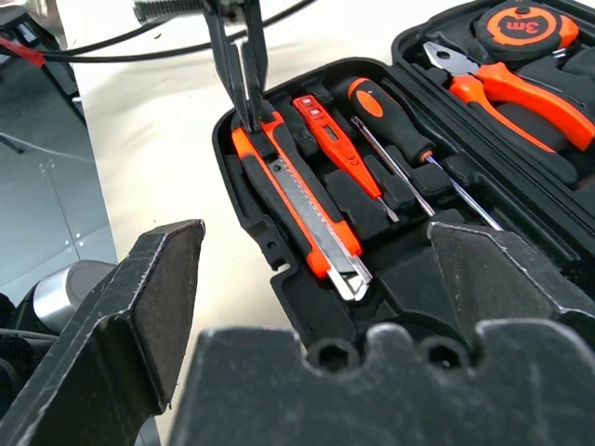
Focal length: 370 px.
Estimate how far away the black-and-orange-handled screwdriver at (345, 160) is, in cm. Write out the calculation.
Physical size ≈ 1.6 cm
Opposite edges: (338, 166), (357, 151)
Size in the image = √((357 - 338)² + (166 - 151)²) = 24 px
Depth = focal length · physical size / size in the image = 370 · 1.6 / 24 = 24.7 cm
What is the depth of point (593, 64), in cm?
23.5
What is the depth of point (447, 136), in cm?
22.7
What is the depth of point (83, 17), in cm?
44.5
